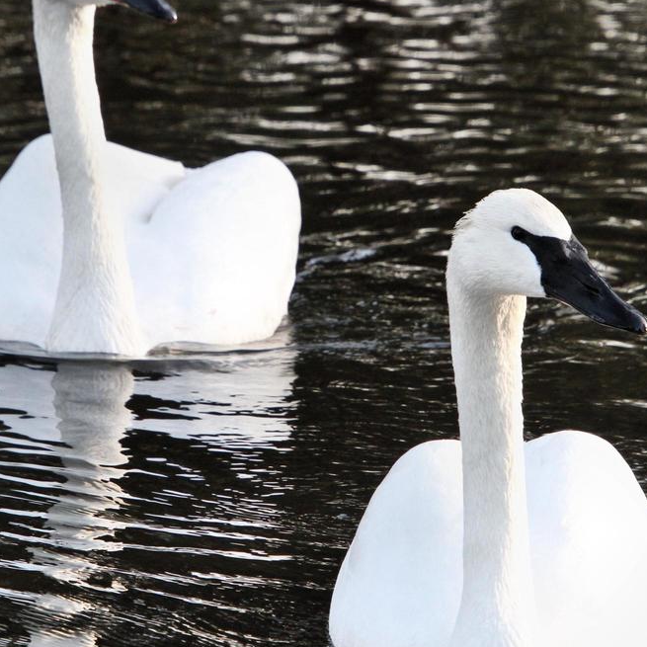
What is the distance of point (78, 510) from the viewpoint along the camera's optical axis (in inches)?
624

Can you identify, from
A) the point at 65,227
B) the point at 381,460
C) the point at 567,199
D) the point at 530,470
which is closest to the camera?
the point at 530,470

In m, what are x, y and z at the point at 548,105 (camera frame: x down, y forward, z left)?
(-1.53, 28.82, -1.58)

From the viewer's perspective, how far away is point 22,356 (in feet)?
65.8

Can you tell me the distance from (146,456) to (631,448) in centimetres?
202

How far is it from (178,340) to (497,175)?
5.54m

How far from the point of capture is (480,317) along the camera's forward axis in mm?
12164

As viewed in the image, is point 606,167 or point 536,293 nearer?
point 536,293

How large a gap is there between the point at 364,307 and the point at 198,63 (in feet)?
34.4

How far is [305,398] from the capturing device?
61.2 ft

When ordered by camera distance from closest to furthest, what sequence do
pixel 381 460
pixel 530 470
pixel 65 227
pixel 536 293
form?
pixel 536 293 < pixel 530 470 < pixel 381 460 < pixel 65 227

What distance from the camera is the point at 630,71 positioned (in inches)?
1206

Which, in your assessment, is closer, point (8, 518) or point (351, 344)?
point (8, 518)

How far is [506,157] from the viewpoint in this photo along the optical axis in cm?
2619

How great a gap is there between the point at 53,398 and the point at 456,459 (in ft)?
17.1

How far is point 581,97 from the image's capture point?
29261 mm

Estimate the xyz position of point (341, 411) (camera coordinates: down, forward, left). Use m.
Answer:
(0.39, 18.25, -0.08)

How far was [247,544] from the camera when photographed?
15.0m

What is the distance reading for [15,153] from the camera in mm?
26679

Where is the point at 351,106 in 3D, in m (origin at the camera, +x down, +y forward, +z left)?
(-1.52, 28.92, -0.19)

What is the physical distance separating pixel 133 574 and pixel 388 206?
9833mm

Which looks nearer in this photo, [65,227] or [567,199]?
[65,227]

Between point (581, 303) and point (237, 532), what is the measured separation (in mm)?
3736
